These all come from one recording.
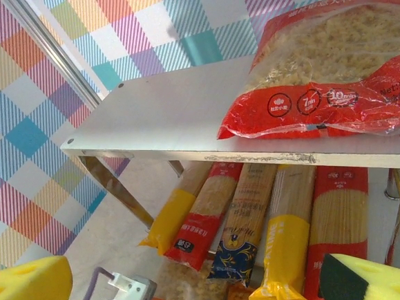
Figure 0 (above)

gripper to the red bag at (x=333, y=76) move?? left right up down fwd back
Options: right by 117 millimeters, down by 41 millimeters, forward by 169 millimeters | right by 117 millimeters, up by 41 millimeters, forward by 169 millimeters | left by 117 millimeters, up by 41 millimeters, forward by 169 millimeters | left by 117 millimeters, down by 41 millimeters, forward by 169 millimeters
right by 117 millimeters, up by 41 millimeters, forward by 169 millimeters
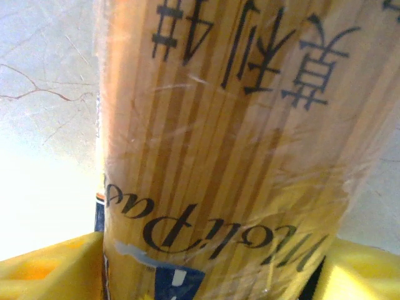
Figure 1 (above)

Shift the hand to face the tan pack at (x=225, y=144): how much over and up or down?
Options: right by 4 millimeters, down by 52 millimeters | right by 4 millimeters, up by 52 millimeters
right by 4 millimeters, up by 52 millimeters
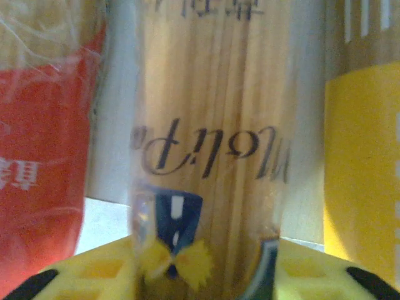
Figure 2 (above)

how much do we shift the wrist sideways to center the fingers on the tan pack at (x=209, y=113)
Right by 2 millimeters.
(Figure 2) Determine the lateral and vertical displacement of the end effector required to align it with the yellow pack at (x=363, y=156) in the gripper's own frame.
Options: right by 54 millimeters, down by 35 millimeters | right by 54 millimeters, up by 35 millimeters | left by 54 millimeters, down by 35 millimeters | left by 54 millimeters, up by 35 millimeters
right by 54 millimeters, up by 35 millimeters
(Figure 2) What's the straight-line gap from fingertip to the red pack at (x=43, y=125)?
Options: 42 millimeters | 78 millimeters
78 millimeters
